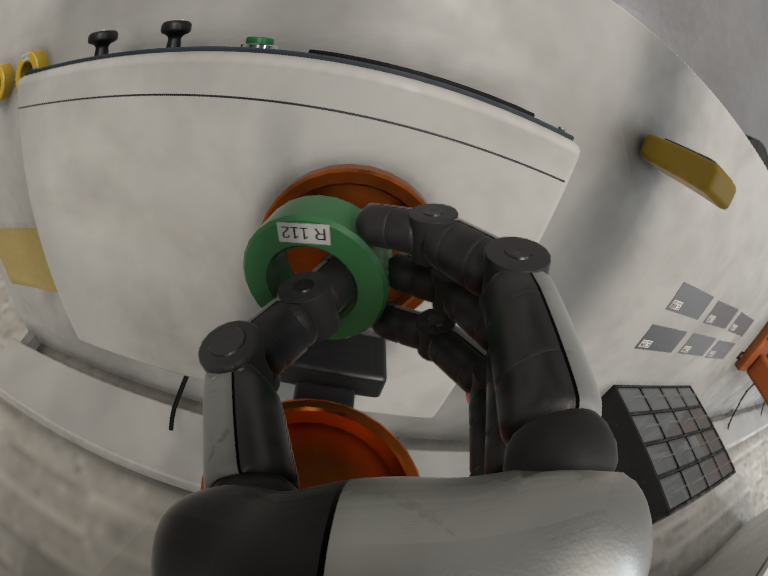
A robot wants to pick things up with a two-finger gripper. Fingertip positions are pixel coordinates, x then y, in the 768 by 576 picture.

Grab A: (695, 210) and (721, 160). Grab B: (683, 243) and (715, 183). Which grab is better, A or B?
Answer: A

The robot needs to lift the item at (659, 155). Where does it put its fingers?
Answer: [[690, 199], [711, 156]]

